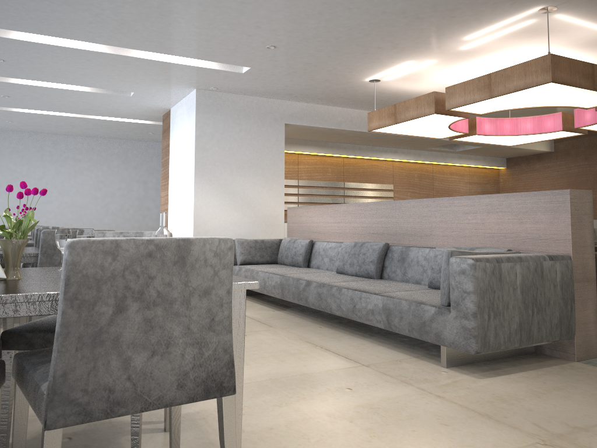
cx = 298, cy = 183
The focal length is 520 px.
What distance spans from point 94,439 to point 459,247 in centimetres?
254

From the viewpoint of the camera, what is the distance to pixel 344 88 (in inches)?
256

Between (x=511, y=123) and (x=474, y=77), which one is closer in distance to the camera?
(x=474, y=77)

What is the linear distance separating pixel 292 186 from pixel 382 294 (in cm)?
523

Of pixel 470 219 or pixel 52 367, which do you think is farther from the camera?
pixel 470 219

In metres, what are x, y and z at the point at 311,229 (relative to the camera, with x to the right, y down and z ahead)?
(0.14, 0.52, 5.85)

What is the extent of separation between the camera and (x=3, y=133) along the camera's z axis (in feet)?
31.0

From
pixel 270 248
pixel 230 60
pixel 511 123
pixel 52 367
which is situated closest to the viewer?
pixel 52 367

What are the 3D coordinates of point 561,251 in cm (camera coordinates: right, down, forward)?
(159, 41, 311)

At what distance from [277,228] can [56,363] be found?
19.3 feet

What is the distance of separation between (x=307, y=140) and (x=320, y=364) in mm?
5818

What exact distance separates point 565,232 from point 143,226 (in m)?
8.82

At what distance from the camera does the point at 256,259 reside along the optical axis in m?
5.77

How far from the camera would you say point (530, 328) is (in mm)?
2815

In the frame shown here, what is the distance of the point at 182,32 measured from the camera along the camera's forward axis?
462 cm

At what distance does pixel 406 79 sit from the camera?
6049 millimetres

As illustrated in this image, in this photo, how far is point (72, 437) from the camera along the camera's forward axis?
1.91 metres

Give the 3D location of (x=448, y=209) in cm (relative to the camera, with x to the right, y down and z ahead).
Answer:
(115, 20, 396)

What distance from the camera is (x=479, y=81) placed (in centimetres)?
461

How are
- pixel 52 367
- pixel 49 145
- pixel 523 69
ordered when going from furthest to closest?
1. pixel 49 145
2. pixel 523 69
3. pixel 52 367

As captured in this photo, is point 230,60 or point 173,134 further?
point 173,134

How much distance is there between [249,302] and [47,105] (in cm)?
447

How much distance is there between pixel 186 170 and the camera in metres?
6.72
